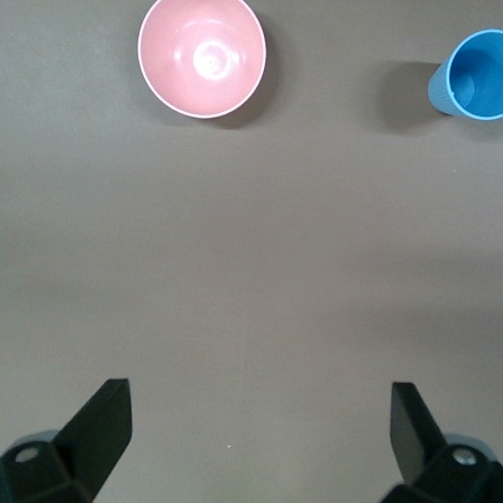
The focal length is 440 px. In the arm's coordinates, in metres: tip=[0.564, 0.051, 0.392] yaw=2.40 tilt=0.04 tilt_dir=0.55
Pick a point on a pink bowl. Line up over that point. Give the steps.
Pink bowl: pixel (201, 34)
Going straight down, the gripper lands at: (286, 229)
Offset right in the image ≈ -0.092 m
Offset up in the image ≈ 0.228 m
Image right, in the arm's axes = (cos(yaw), sin(yaw)) = (cos(2.40), sin(2.40)) = (-0.737, 0.675)
Image up, in the arm's axes = (-sin(yaw), cos(yaw)) = (-0.675, -0.737)
Move = offset right × image right + offset up × image up = -0.092 × (-0.737, 0.675) + 0.228 × (-0.675, -0.737) = (-0.086, -0.230) m
Target = tip + move = (0.564, 0.051) + (-0.086, -0.230) = (0.478, -0.179) m
Distance to move = √((-0.086)² + (-0.230)²) = 0.246 m
Lined up already (within 0.02 m)? 0.246 ≥ 0.02, so no
